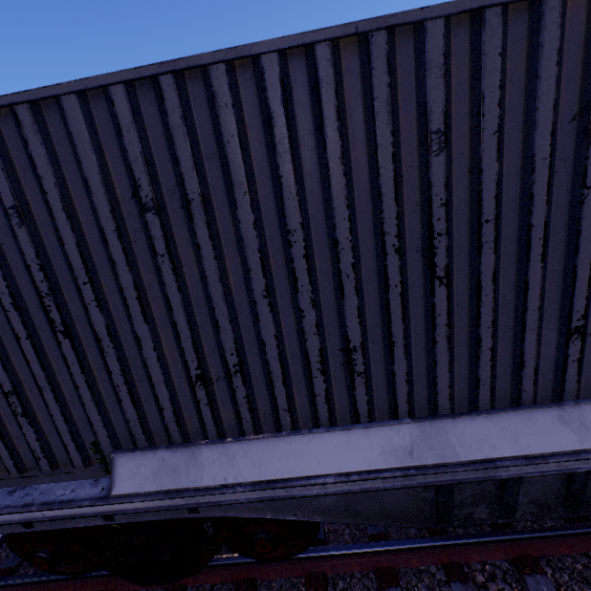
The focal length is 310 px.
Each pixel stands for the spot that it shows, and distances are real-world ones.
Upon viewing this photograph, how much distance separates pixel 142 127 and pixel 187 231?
0.61 meters

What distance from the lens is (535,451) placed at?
6.63ft

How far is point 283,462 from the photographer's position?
2155 millimetres

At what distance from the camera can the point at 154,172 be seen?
1.79 meters

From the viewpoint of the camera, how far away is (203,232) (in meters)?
1.86

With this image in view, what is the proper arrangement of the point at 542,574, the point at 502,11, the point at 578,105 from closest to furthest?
the point at 502,11 < the point at 578,105 < the point at 542,574

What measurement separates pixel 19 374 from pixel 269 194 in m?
2.23

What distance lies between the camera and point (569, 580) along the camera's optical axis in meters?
2.52

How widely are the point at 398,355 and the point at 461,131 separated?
4.49 feet

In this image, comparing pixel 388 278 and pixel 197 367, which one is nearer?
pixel 388 278

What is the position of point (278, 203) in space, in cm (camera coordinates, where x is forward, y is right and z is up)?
(182, -10, 55)

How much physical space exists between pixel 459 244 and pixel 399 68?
102 centimetres

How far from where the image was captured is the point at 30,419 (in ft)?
7.45

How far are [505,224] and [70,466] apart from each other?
11.8ft

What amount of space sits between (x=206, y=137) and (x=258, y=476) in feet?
7.31

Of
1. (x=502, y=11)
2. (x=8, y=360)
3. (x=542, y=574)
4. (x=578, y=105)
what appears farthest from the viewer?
(x=542, y=574)

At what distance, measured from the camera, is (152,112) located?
5.62 feet

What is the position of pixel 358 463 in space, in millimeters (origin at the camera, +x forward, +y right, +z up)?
(2105, 431, -1160)

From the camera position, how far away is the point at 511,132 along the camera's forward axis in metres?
1.71

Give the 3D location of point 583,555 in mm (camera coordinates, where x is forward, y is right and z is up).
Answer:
(2668, 2503, -2257)

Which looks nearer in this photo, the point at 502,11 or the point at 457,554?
the point at 502,11

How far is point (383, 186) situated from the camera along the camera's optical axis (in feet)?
5.79

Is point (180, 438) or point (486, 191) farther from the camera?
point (180, 438)
